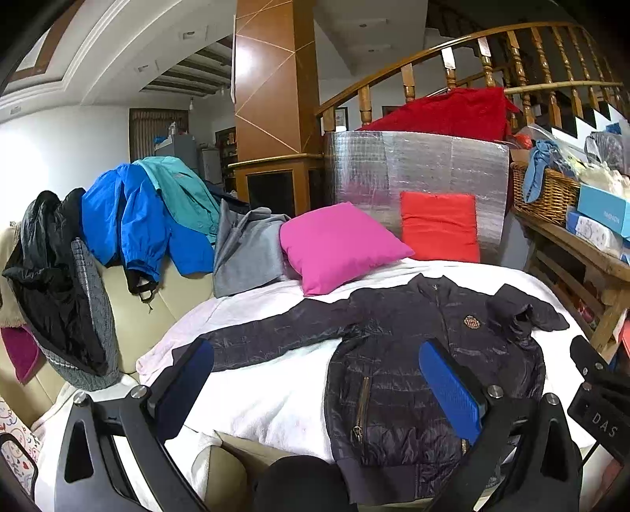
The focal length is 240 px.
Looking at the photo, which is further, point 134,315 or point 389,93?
point 389,93

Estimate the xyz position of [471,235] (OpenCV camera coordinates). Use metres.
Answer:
(0.729, -0.157, 0.952)

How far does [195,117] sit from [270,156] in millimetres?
4641

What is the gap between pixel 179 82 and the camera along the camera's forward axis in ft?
9.759

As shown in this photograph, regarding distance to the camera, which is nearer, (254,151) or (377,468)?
(377,468)

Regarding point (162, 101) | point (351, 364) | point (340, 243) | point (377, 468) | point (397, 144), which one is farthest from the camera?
point (162, 101)

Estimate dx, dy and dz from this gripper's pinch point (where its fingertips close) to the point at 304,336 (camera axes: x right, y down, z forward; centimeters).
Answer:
(-2.1, 10.9, 37.2)

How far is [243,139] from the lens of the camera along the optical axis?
1.096 metres

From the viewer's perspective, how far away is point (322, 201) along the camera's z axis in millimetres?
1309

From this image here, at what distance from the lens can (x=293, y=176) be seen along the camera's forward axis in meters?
1.102

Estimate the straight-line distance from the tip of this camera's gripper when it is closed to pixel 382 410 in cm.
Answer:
30.3

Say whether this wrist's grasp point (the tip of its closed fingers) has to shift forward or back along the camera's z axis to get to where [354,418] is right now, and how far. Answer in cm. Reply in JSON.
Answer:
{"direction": "forward", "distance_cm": 19.7}

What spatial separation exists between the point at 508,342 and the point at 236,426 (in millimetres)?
604

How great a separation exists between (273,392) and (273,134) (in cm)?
110.1

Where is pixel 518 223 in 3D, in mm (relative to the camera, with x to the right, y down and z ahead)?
(1117, -252, 956)

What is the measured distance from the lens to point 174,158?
0.778 m

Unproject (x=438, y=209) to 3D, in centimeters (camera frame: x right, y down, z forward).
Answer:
(59.7, -28.6, 103.2)

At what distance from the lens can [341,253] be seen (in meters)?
0.750

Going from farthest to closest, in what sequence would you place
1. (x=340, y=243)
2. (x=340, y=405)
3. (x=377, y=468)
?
(x=340, y=243), (x=340, y=405), (x=377, y=468)

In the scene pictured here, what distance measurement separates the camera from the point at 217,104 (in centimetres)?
405.6

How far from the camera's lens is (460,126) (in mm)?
892

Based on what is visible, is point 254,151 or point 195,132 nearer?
point 254,151

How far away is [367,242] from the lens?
2.546 ft

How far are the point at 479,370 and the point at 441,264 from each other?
1.917ft

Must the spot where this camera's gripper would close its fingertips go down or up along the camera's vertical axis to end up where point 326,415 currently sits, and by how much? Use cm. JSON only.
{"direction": "down", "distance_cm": 19.7}

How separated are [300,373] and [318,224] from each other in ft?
1.743

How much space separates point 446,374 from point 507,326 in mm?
526
